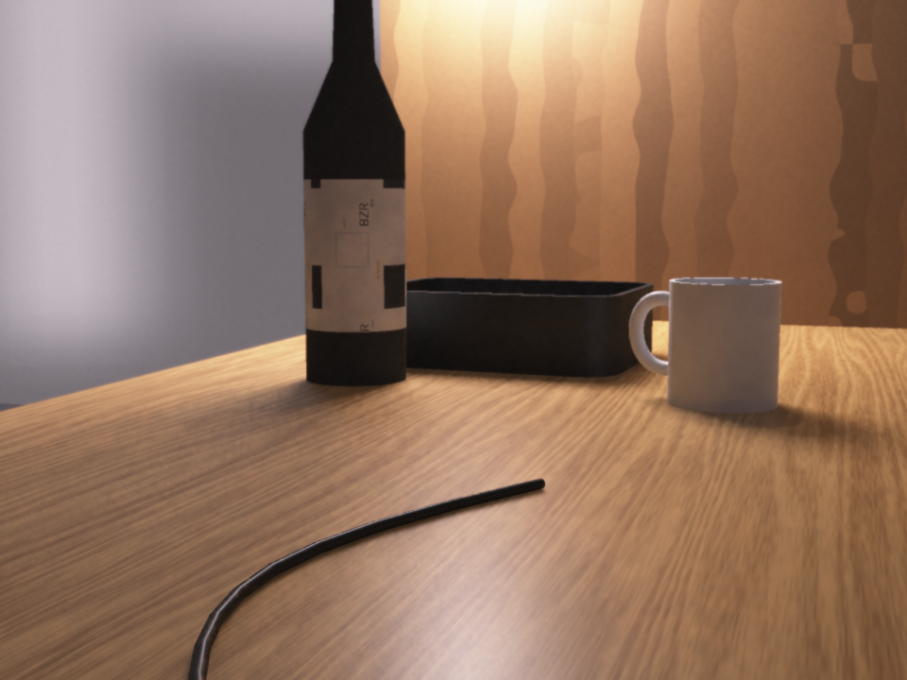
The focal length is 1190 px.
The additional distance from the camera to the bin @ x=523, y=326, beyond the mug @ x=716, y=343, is 6.6 inches.
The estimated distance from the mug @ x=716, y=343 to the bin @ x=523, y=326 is 8.0 inches.
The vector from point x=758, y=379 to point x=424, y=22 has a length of 30.6 inches.
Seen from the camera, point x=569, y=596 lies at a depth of 16.1 inches.
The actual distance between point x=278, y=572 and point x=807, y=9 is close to 40.8 inches.
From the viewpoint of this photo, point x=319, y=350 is 34.6 inches away.
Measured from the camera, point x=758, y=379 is 30.1 inches away.
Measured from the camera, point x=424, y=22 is 54.8 inches away.
